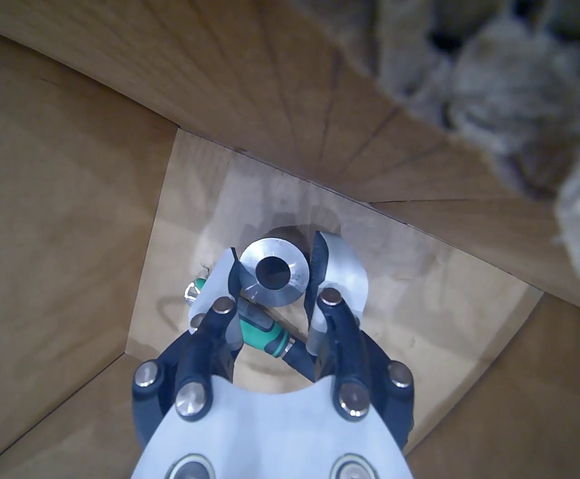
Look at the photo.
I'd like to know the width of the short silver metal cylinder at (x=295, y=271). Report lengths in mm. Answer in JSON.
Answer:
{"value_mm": 36}
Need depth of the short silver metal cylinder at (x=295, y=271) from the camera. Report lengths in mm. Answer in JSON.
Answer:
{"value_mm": 109}
